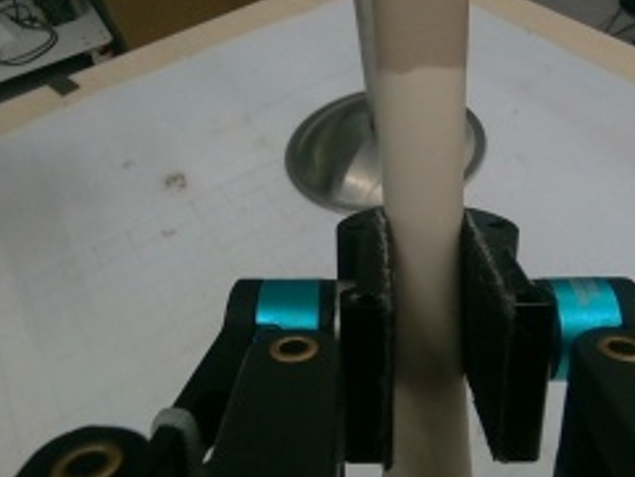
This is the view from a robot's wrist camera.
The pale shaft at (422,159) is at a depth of 3.4 inches.
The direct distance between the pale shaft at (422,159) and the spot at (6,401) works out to 12.8 inches.
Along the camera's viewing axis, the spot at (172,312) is 13.9 inches out.
